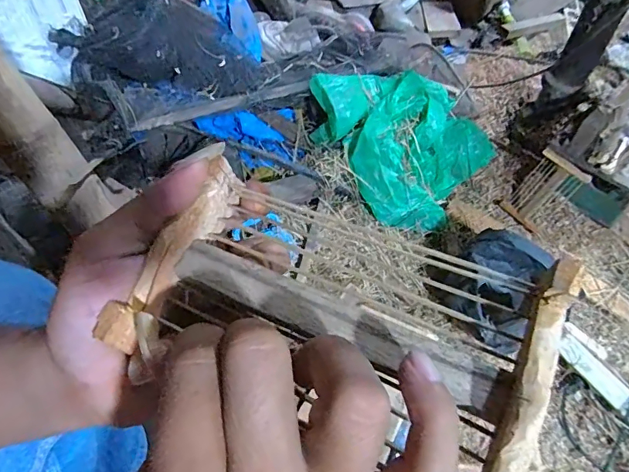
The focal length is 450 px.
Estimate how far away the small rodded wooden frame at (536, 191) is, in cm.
91.6
